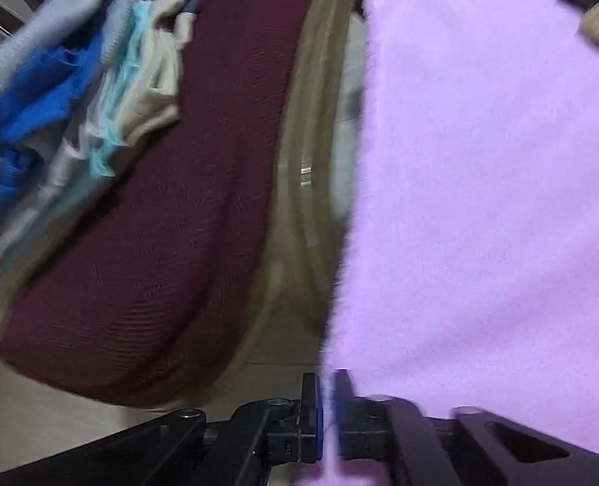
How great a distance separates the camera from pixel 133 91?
0.20 metres

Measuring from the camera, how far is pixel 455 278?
0.15 m

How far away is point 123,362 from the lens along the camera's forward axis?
19.7 centimetres

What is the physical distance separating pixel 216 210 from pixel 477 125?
127mm

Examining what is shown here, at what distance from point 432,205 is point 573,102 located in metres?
0.09

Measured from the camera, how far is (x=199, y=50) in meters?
0.24

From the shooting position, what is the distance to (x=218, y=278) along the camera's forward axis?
198 mm

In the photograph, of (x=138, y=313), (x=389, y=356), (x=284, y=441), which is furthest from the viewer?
(x=138, y=313)

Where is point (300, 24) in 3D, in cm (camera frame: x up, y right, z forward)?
(14.5, -0.2, 24.8)

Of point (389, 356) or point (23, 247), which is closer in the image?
point (389, 356)

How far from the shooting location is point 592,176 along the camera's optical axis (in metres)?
0.14

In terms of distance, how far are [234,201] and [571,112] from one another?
163 mm

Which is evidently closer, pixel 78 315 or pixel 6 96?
pixel 6 96

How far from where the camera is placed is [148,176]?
202mm

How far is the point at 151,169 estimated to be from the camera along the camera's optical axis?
203 mm

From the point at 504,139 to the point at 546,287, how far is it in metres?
0.07

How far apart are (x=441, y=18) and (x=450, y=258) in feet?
0.52

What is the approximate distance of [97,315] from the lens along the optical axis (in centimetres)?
19.7

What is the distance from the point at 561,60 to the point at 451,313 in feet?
0.47

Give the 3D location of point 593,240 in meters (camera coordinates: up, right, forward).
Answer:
(0.004, 0.111, 0.130)

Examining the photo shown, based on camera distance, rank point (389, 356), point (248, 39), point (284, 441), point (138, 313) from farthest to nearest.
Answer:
point (248, 39) → point (138, 313) → point (389, 356) → point (284, 441)

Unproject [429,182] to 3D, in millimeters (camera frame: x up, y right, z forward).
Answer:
(28, 57, 177)

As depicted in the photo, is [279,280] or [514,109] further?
[279,280]
